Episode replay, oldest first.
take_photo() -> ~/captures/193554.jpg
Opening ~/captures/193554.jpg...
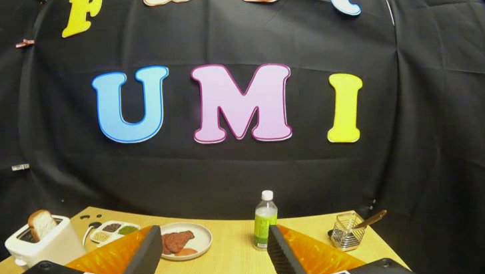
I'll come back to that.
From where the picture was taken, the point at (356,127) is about 80.0 centimetres away.
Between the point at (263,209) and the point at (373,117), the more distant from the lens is the point at (373,117).
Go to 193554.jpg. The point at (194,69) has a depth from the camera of 71.9 centimetres.
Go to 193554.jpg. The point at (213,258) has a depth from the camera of 49.9 centimetres.
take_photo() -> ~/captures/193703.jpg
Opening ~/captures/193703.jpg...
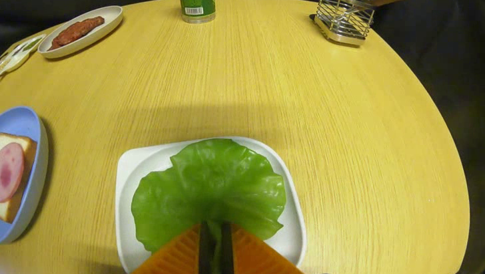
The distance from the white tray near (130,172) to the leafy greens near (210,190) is 7.0 centimetres.
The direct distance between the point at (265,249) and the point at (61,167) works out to 20.4 centimetres.
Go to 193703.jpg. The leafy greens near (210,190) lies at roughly 15.2 centimetres from the camera.
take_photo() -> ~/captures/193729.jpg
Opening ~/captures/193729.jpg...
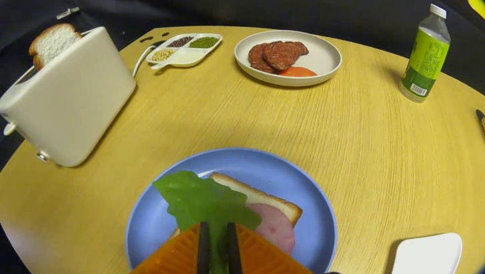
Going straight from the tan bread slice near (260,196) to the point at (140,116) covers 23.6 centimetres.
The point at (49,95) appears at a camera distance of 18.0 centimetres.
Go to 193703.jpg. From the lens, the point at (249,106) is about 21.7 centimetres away.
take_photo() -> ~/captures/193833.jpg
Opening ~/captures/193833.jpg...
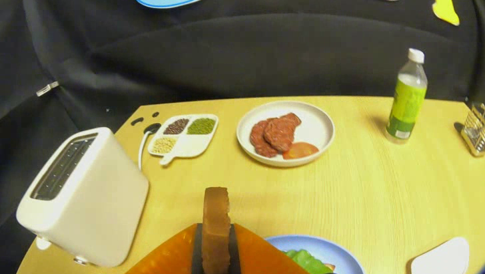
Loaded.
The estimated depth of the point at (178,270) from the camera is 8.1 centimetres.
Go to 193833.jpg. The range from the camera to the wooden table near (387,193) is 29.1 centimetres.
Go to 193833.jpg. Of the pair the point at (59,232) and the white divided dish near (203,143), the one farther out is the white divided dish near (203,143).
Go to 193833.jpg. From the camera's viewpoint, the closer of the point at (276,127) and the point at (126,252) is the point at (126,252).
